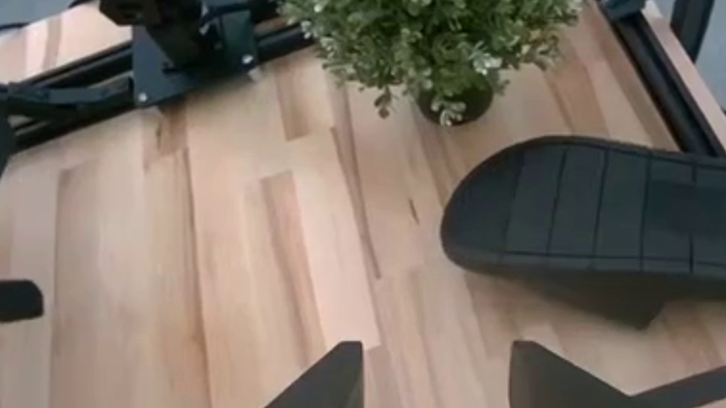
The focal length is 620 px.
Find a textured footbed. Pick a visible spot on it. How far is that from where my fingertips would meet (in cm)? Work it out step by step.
Where the fingertips would meet: pixel (444, 359), depth ≈ 10.9 cm
Textured footbed: pixel (589, 209), depth ≈ 39.9 cm
Ahead = object depth - fingertip depth = 39.9 - 10.9 = 29.0 cm
Right of the fingertips ≈ 12.1 cm
Down from the fingertips ≈ -4.7 cm
Distance = sqrt(ahead^2 + right^2 + down^2) = sqrt(29.0^2 + 12.1^2 + (-4.7)^2) = 31.8 cm
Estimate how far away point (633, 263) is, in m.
0.38
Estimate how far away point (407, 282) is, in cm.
47.0
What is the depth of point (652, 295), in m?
0.40
